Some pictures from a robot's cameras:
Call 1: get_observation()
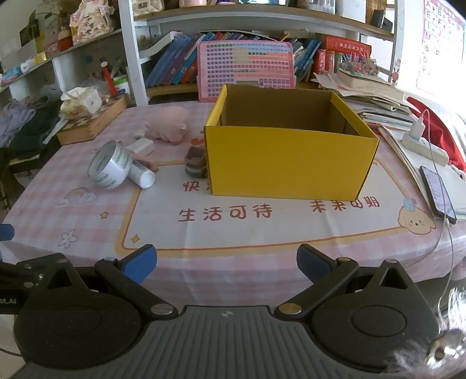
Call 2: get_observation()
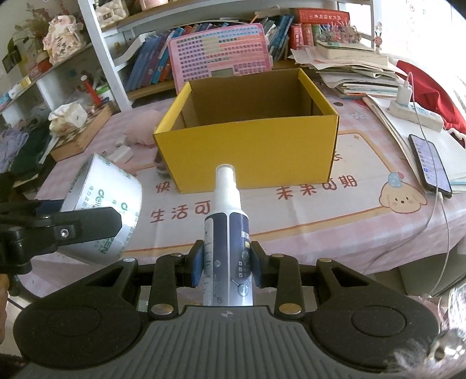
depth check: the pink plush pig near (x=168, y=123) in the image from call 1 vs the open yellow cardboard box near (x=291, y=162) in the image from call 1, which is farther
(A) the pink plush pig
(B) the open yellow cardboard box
A
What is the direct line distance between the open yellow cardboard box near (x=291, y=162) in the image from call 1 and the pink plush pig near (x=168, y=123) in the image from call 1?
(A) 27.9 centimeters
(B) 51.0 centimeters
A
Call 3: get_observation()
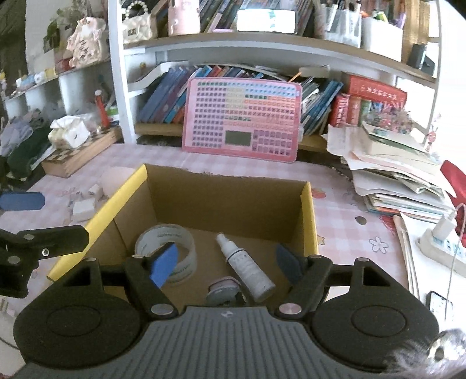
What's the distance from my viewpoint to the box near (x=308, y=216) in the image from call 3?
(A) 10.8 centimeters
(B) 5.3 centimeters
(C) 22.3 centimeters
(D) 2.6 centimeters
C
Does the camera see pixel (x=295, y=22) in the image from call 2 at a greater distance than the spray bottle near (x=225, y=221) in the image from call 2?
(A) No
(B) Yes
B
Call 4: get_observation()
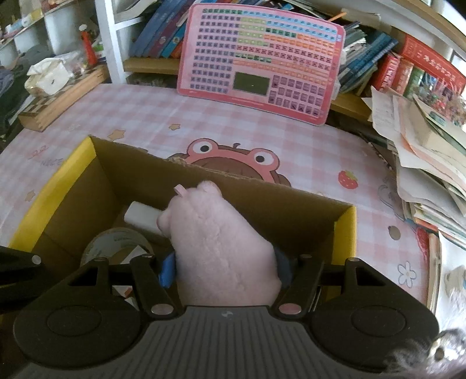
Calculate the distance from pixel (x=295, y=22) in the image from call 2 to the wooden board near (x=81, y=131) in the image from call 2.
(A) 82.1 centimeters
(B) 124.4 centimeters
A
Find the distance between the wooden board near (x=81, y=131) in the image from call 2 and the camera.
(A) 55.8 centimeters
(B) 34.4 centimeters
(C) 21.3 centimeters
A
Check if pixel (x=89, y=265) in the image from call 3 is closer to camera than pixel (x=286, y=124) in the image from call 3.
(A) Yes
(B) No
A
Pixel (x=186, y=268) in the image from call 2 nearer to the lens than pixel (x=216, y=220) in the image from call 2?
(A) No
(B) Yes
B
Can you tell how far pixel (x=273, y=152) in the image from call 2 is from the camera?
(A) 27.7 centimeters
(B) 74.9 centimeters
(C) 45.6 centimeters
A
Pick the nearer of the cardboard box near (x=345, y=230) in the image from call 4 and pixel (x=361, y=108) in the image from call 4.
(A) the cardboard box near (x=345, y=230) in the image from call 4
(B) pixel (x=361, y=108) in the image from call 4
A
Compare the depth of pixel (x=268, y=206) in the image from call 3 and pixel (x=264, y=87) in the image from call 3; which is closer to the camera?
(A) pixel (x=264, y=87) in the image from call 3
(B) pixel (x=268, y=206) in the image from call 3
B
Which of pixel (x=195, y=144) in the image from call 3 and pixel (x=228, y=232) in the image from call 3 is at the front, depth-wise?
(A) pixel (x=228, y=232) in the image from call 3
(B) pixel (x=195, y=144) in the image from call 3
A
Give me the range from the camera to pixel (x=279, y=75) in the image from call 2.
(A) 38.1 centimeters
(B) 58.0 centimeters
A
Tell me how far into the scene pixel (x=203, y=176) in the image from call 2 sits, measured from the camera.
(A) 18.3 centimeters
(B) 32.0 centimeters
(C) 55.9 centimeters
B
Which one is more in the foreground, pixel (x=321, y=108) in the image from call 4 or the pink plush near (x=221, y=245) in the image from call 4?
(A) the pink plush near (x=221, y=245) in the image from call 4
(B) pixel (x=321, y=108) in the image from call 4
A
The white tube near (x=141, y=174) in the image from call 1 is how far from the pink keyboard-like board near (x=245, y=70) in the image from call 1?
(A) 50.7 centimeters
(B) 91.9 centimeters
A
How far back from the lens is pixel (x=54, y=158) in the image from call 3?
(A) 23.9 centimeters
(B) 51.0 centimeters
B
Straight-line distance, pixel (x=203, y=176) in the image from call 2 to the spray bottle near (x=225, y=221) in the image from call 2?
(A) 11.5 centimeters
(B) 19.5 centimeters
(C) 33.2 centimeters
B
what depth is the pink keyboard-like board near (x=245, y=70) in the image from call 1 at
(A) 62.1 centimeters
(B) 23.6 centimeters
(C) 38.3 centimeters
A
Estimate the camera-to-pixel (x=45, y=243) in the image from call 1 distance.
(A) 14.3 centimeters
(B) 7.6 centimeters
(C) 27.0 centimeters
C
